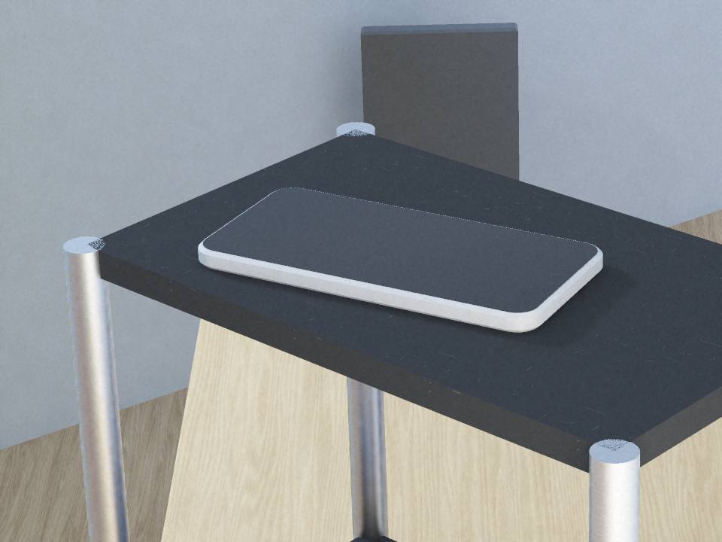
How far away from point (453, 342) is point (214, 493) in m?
0.799

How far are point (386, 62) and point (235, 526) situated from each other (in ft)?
7.050

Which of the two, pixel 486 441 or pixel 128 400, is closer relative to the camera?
pixel 486 441

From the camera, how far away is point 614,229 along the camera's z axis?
1.059m

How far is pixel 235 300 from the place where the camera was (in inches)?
39.75

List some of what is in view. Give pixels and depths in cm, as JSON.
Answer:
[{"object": "phone", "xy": [404, 258], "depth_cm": 102.1}]

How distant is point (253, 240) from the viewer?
1041mm

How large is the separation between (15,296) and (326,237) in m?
2.680

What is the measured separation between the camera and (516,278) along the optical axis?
39.36 inches

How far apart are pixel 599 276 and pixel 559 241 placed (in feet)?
0.078

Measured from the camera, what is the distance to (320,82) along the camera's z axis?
3863 millimetres

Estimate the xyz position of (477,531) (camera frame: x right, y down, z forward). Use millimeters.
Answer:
(76, 171, 1691)

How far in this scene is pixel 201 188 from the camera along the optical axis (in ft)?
12.473

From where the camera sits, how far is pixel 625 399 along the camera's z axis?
924mm

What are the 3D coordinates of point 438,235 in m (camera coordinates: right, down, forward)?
(0.031, -0.014, 1.040)

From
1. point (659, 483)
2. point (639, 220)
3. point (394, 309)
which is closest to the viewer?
point (394, 309)

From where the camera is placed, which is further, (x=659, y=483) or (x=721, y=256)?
(x=659, y=483)

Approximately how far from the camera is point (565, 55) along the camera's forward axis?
4128 millimetres
